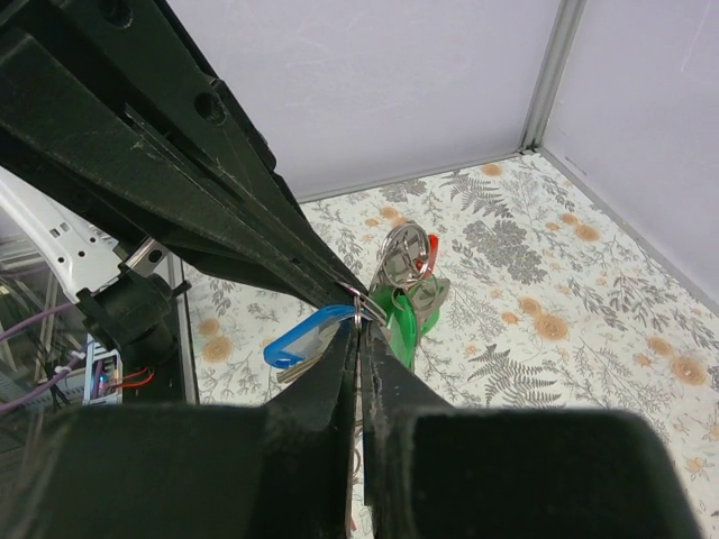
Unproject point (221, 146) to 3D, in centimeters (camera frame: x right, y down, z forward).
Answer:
(-4.3, -3.9, 13.3)

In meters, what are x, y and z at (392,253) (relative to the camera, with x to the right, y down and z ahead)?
(0.010, -0.008, 0.157)

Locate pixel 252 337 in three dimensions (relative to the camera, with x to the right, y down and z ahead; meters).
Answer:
(-0.149, 0.084, 0.589)

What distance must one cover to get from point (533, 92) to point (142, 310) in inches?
31.28

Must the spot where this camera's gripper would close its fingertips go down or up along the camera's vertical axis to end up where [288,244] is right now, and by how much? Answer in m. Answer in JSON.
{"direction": "up", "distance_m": 0.028}

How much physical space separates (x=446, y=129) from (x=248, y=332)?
21.44 inches

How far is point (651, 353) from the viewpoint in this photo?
573 mm

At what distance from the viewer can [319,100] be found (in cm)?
72.3

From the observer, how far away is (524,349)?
1.892 ft

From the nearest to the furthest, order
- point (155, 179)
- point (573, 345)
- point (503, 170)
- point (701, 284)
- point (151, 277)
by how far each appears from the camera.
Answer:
point (155, 179) < point (151, 277) < point (573, 345) < point (701, 284) < point (503, 170)

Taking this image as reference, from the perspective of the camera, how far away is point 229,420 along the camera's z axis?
0.03 metres

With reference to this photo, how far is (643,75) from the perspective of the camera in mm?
664

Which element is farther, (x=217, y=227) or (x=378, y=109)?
(x=378, y=109)

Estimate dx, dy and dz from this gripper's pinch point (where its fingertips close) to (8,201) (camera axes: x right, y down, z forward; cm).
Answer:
(-32.9, -8.6, 25.4)

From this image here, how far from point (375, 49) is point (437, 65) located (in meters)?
0.12

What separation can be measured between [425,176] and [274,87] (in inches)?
12.30

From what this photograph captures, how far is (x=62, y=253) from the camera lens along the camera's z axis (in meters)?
0.42

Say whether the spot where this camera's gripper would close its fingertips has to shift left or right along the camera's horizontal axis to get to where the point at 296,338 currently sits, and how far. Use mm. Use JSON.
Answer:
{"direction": "left", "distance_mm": 24}

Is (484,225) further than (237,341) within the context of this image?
Yes

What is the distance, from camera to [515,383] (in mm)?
544

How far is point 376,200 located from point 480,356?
342 mm

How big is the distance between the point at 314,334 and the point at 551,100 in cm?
87.7

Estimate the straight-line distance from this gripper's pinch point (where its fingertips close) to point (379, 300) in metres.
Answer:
0.01

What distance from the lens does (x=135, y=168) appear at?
12.4 centimetres

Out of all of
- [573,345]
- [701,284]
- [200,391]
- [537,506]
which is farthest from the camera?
[701,284]

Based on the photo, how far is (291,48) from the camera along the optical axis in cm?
65.1
